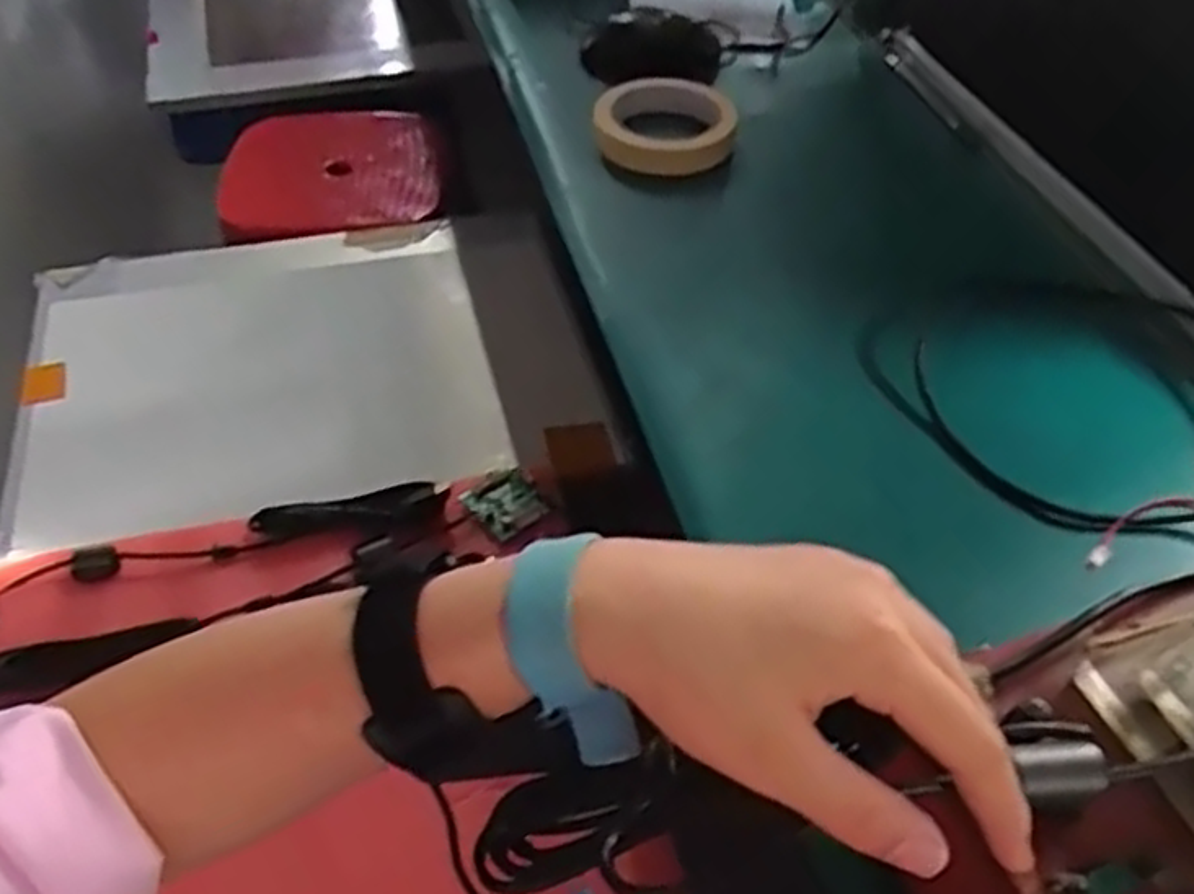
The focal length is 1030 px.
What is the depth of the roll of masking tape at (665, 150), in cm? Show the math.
Edges: (593, 125), (737, 125)
Physical size ≈ 10.4 cm
Size in pixels = 737 − 593 = 144 px
Distance = focal length × physical size ÷ size in pixels = 1030 × 10.4 ÷ 144 = 74.4 cm
